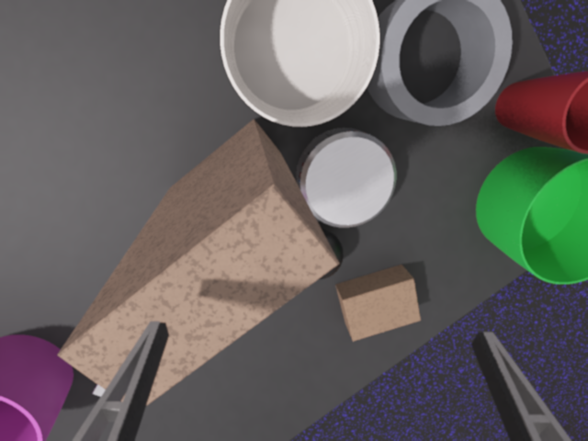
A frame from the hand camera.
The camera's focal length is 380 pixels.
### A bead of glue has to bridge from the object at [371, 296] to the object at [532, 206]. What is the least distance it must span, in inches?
3.4 inches

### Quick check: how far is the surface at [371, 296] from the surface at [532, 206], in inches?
7.5 inches

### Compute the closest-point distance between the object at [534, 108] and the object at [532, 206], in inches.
0.5 inches

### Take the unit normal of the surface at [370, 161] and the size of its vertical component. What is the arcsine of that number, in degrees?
90 degrees

